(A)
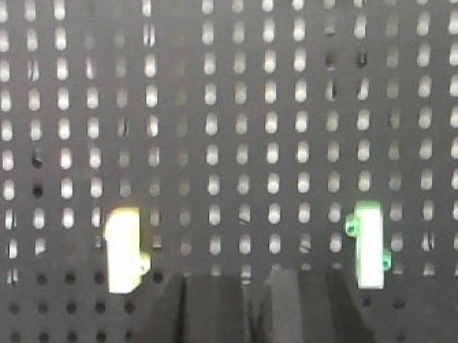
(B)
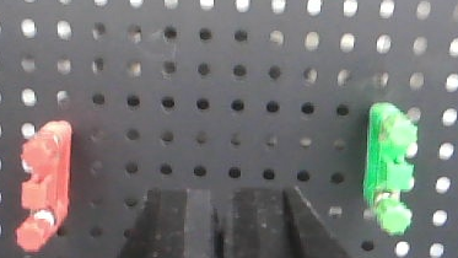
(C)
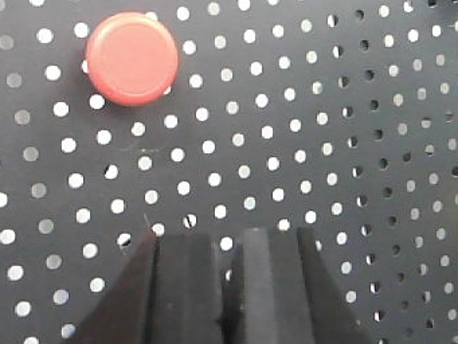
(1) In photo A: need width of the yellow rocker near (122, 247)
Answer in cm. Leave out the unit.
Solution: 1.8
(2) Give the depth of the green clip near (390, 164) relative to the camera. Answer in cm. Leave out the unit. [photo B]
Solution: 25.7
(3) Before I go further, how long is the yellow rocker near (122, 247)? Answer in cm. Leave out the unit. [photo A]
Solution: 4.4
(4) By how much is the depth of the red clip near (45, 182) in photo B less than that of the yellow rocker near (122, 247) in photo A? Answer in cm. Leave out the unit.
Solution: 9.0
